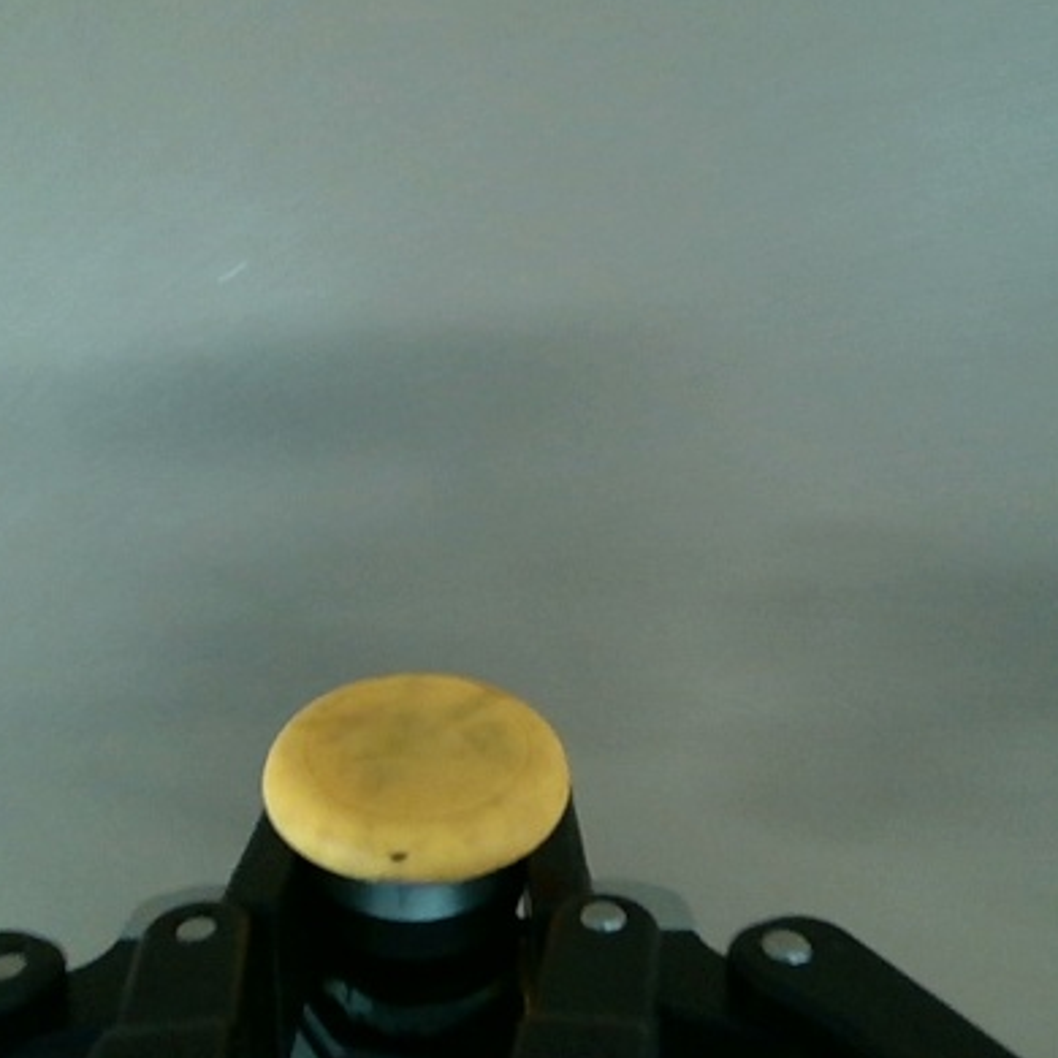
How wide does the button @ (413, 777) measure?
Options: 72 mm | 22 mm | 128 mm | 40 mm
40 mm

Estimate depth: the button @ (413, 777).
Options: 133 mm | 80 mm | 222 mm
133 mm

